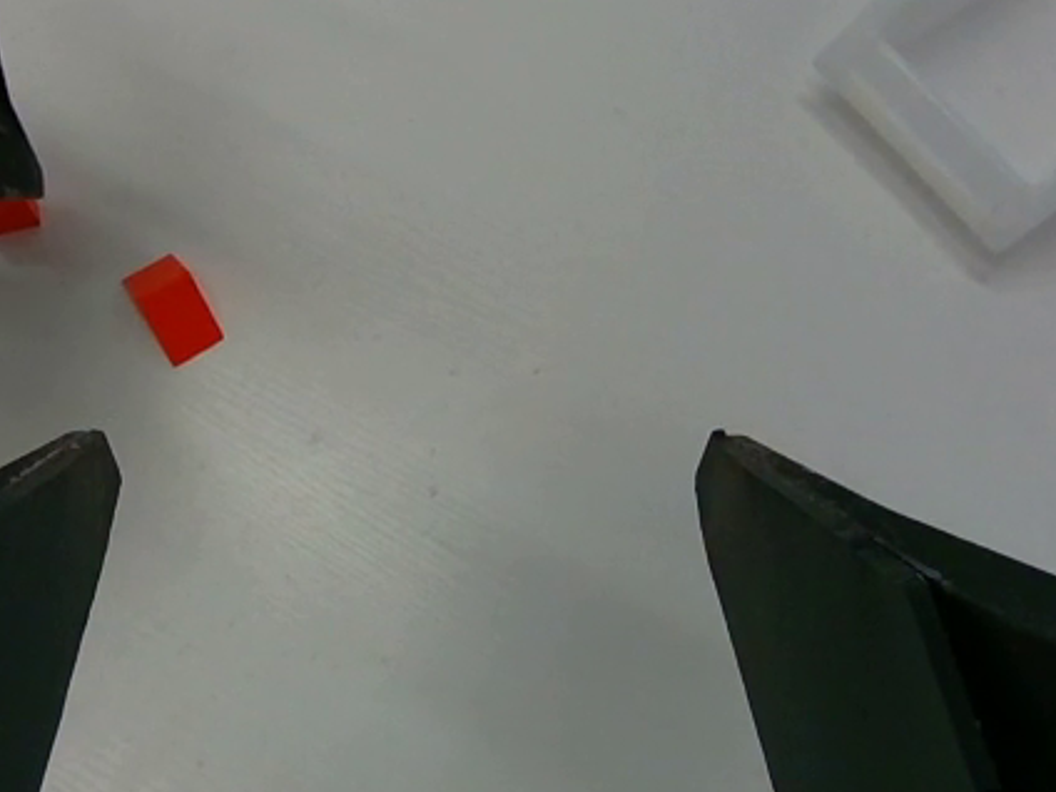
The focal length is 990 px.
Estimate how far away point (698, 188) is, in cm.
45.8
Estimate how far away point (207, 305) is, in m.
0.426
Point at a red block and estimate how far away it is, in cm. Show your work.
Pixel: (163, 290)
Edges: (149, 267), (201, 352)
Apparent size = √((201 − 149)² + (352 − 267)²) = 100 px
True size ≈ 4.3 cm
Depth = focal length × true size / apparent size = 990 × 4.3 / 100 = 42.6 cm
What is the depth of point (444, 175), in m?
0.455
